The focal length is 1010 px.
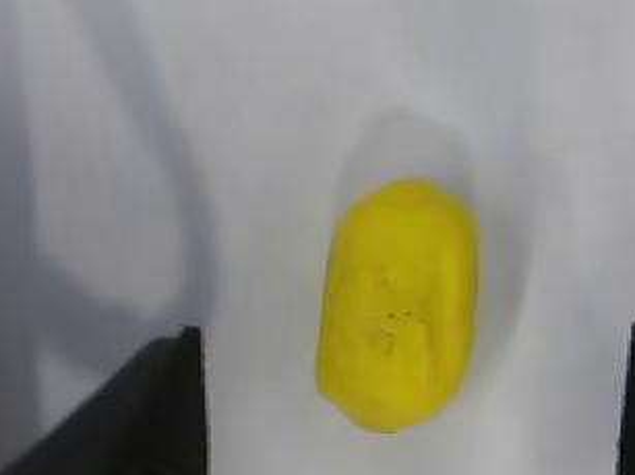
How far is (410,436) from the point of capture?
32.7cm

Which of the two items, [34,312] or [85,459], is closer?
[85,459]

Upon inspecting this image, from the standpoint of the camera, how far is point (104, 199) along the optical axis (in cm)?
35.1

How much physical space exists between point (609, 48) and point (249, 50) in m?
0.126

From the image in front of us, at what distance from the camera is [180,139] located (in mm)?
352

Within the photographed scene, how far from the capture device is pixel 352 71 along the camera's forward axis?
0.352 m

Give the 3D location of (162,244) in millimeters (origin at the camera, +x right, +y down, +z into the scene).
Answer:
(-51, 2, 346)

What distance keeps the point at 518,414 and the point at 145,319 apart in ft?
0.410

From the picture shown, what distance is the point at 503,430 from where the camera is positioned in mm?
324

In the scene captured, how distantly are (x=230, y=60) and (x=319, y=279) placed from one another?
84 mm

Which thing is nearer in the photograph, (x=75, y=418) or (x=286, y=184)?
(x=75, y=418)

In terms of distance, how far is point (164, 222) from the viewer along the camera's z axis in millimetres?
347

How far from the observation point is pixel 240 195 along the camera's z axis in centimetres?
34.6

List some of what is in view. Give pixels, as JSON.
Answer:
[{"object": "lemon", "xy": [396, 306]}]

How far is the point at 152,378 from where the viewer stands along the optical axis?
10.6cm

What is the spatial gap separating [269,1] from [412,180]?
8.3 centimetres

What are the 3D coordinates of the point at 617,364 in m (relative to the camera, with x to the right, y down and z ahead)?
(0.097, 0.042, 0.325)

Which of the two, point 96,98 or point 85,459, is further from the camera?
point 96,98
